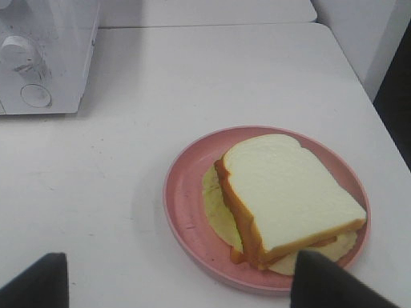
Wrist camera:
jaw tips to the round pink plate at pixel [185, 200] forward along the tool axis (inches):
12
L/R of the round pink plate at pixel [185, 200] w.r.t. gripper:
right
